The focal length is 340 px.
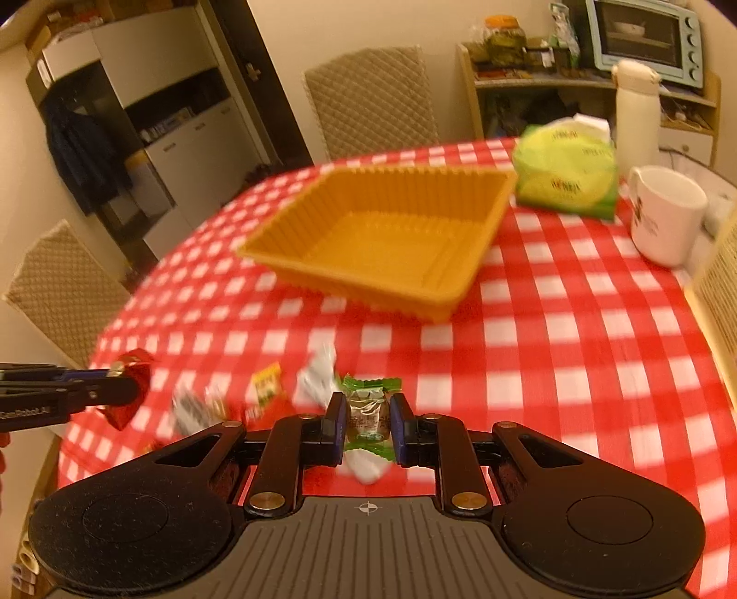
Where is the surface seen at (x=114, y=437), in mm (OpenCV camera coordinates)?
(-315, 147, 322)

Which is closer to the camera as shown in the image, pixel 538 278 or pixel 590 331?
pixel 590 331

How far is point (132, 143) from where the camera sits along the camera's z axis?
1691 mm

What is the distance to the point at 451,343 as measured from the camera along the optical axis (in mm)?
286

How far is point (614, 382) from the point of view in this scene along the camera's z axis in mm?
214

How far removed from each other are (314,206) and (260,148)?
120.48 inches

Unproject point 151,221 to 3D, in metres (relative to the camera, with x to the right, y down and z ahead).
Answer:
(-1.540, -0.690, 2.019)

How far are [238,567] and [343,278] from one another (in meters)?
0.26

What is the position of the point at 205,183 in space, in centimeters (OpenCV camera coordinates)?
(-128.3, -106.4, 234.6)

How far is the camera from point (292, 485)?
6.2 cm

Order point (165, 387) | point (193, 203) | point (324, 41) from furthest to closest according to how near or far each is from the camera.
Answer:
1. point (193, 203)
2. point (324, 41)
3. point (165, 387)

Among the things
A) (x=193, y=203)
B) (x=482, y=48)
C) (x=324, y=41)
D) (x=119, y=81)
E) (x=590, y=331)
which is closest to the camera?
(x=590, y=331)

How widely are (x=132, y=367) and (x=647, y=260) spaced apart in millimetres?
482

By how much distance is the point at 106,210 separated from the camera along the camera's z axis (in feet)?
6.15

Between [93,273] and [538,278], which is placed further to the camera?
[93,273]

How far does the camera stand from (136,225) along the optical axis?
2050 mm

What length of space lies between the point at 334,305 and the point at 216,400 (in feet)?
0.51

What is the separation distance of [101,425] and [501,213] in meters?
0.54

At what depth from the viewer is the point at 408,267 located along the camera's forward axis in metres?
0.37

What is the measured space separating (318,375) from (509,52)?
1.17m

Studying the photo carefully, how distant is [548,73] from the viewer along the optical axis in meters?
0.73

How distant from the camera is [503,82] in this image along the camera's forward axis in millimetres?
733

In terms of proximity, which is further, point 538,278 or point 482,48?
point 482,48
